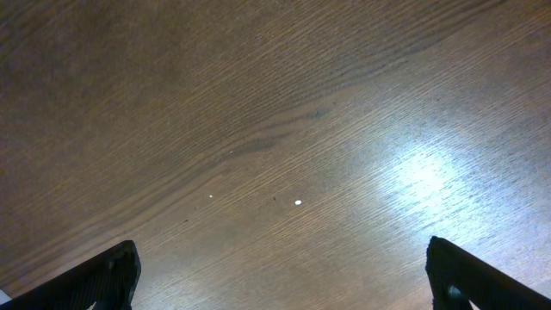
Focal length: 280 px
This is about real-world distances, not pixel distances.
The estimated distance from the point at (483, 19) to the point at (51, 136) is 14.3 inches.
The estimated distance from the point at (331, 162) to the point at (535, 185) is 7.8 inches.
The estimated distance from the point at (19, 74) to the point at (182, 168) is 5.7 inches.
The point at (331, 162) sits 9.7 inches from the camera.
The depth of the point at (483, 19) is 8.6 inches.
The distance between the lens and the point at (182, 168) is 9.6 inches.
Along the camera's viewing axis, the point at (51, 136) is 9.1 inches out.
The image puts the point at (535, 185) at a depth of 10.3 inches.
